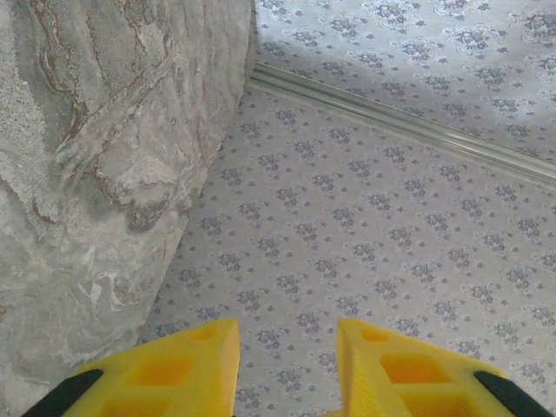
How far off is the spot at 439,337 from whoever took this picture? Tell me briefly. Roughly 26.6 in from the viewpoint.
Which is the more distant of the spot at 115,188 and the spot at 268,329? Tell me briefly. Probably the spot at 268,329.
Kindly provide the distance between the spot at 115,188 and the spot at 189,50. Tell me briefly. Just about 7.9 in.
